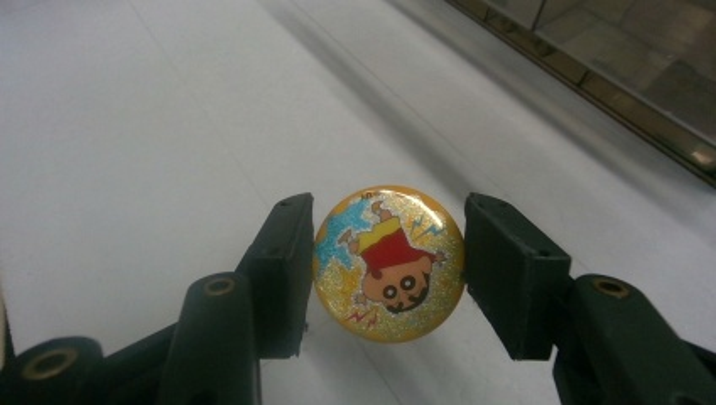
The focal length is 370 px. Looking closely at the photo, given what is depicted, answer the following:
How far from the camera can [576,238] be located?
0.16 meters

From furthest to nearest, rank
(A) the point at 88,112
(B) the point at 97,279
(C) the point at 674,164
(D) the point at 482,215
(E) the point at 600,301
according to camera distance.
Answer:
(A) the point at 88,112
(C) the point at 674,164
(B) the point at 97,279
(D) the point at 482,215
(E) the point at 600,301

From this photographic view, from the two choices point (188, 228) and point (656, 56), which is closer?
point (656, 56)

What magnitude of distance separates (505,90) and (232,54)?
0.534 feet

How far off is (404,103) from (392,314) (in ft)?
0.46

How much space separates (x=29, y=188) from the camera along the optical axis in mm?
176

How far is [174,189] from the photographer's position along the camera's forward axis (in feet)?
0.57

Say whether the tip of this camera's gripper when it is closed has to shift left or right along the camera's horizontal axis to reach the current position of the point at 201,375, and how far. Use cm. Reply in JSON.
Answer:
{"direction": "left", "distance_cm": 2.9}

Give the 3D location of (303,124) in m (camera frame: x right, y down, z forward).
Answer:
(-0.029, -0.041, 0.194)

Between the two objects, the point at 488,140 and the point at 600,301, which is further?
the point at 488,140

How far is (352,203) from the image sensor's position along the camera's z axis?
88 mm

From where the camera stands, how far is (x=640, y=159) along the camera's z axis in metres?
0.18

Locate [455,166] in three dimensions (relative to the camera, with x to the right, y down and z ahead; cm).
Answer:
(4.7, -1.7, 17.7)

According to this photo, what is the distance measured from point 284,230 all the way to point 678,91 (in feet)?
0.35

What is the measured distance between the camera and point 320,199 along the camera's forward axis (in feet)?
0.56

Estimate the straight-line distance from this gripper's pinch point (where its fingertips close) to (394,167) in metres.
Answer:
0.07

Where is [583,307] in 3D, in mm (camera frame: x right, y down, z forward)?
(38, 18, 62)

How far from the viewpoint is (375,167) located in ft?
0.58

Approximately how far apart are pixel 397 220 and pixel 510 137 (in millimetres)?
126

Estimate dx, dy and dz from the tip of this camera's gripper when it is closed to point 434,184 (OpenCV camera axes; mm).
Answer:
(27, -15, 60)

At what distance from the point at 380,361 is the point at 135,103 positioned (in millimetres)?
188

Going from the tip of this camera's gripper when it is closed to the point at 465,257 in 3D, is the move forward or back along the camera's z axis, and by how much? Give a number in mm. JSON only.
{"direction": "back", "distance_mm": 20}

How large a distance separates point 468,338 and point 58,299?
164 mm

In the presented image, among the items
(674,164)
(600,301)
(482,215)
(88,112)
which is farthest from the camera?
(88,112)

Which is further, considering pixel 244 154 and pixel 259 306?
pixel 244 154

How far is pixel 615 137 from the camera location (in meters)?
0.18

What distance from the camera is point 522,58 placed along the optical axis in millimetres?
216
